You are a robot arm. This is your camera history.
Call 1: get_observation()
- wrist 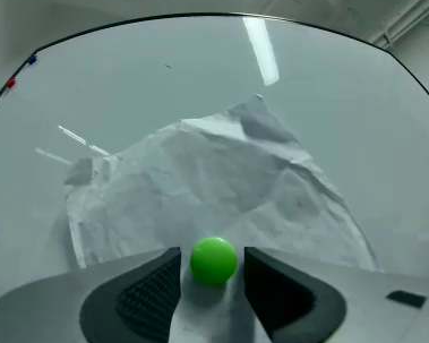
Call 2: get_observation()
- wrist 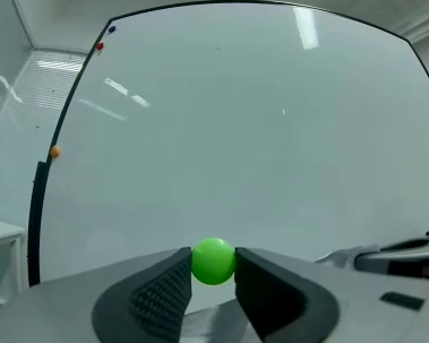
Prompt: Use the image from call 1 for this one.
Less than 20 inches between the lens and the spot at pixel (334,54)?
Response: yes

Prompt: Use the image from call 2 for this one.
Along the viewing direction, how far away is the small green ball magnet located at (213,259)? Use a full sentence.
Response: From where the picture was taken, the small green ball magnet located at (213,259) is about 4.3 inches away.

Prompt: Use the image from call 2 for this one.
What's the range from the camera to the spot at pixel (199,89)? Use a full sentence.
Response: In camera coordinates, the spot at pixel (199,89) has a depth of 13.0 inches.

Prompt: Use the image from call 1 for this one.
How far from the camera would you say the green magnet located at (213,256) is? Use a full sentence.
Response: The estimated depth of the green magnet located at (213,256) from the camera is 4.0 inches.

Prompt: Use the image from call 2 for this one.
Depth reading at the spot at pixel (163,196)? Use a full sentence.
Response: The spot at pixel (163,196) has a depth from the camera of 11.4 inches.

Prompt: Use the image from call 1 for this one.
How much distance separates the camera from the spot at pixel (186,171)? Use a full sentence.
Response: From the lens, the spot at pixel (186,171) is about 5.2 inches away.

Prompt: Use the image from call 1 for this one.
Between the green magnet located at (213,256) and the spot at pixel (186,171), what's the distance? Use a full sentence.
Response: Going straight from the green magnet located at (213,256) to the spot at pixel (186,171) covers 2.6 inches.

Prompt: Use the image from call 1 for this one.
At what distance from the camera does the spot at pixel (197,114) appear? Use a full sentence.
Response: The spot at pixel (197,114) has a depth from the camera of 6.6 inches.

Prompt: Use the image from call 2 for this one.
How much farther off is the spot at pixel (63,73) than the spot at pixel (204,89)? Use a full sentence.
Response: From the viewpoint, the spot at pixel (63,73) is farther than the spot at pixel (204,89) by approximately 30.5 inches.

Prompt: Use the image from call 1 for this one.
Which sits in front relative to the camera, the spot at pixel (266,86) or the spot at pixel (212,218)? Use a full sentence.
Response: Looking at the spot at pixel (266,86) and the spot at pixel (212,218), the camera sits closer to the spot at pixel (212,218).

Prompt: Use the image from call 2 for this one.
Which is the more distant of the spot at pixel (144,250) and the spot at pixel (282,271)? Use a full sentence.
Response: When the spot at pixel (144,250) and the spot at pixel (282,271) are compared by camera distance, the farther is the spot at pixel (144,250).

